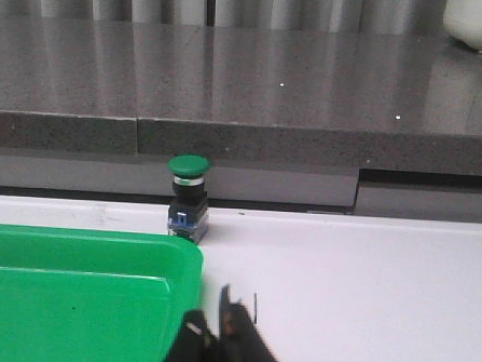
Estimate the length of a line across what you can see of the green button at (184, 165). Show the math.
True size ~ 3.6 cm
Edge pixels: (168, 165), (209, 165)
Size in the image = 209 - 168 = 41 px
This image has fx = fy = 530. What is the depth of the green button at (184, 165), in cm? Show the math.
Distance from the camera = focal length * true size / size in the image = 530 * 3.6 / 41 = 46.5 cm
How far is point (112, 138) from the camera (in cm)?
52.9
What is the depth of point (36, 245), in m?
0.441
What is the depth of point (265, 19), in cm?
107.8
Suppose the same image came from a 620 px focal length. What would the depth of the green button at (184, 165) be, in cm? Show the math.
Distance from the camera = focal length * true size / size in the image = 620 * 3.6 / 41 = 54.4 cm
